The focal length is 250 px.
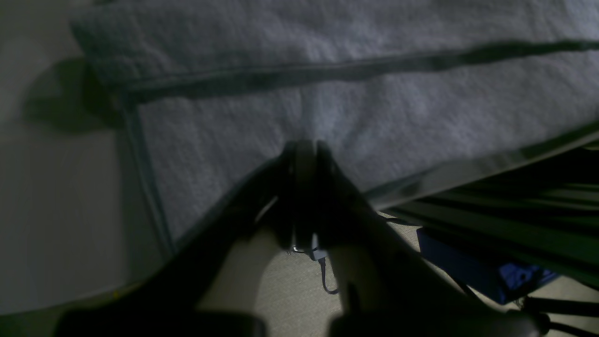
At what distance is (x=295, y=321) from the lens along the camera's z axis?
94.8cm

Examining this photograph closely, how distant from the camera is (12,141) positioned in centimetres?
10.9
